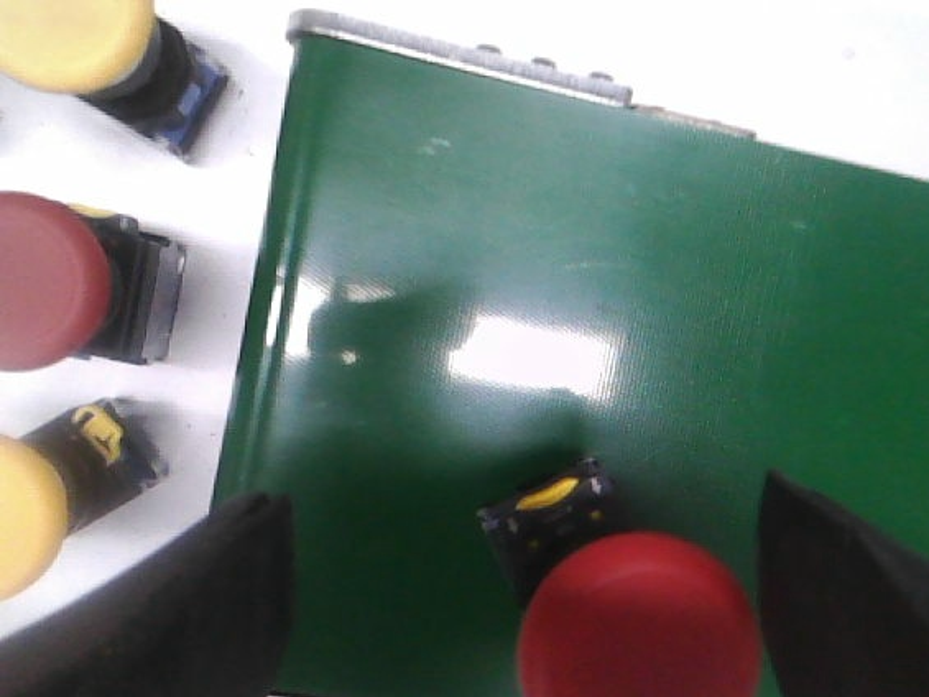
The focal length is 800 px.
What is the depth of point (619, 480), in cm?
19.8
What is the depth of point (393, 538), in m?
0.191
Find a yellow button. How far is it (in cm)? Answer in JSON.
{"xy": [35, 510], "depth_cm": 17.6}
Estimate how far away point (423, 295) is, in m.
0.189
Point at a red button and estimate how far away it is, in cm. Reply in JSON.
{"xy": [56, 286], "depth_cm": 17.3}
